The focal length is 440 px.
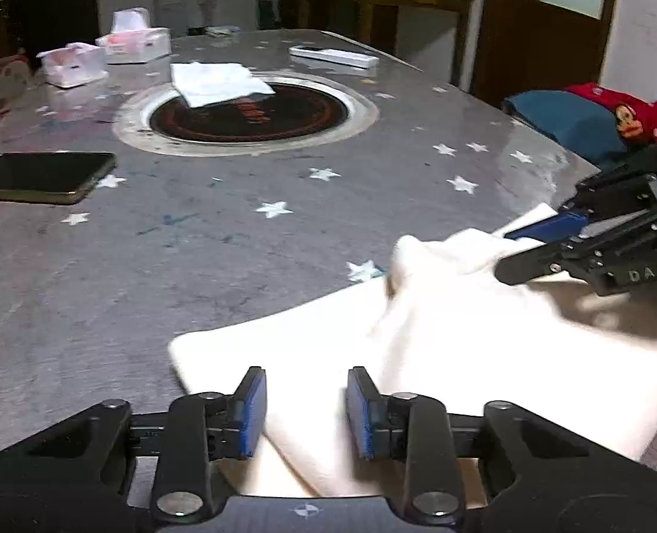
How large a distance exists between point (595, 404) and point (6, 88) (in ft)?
12.109

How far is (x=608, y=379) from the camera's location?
0.172 m

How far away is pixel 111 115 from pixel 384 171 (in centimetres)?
34.8

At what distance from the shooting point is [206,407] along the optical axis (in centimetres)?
9.8

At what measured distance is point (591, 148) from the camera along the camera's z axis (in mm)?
1199

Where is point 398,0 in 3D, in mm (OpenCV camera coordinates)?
(390, -1424, 2013)

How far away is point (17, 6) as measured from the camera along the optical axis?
308.7 centimetres

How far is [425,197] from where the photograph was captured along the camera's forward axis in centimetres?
34.1

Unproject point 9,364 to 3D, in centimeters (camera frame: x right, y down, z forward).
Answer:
(-16.8, 5.2, 18.2)

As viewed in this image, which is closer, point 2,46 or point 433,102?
point 433,102

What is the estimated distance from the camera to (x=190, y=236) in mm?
279

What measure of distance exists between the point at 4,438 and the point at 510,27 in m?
2.828

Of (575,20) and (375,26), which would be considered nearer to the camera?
(575,20)

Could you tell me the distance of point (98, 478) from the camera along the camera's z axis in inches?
2.29

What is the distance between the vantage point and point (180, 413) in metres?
0.091

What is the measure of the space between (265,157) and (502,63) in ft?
8.217

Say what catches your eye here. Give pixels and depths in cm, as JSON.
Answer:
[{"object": "black phone", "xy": [41, 178], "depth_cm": 32.1}, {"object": "grey star-patterned table", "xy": [188, 258], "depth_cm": 26.1}, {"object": "round inset burner", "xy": [247, 117], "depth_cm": 47.4}, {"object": "cream-white garment", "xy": [495, 346], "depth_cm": 19.0}, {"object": "white remote", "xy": [336, 58], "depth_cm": 69.5}, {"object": "white tissue", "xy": [218, 84], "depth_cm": 55.8}]

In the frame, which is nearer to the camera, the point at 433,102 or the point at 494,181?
the point at 494,181
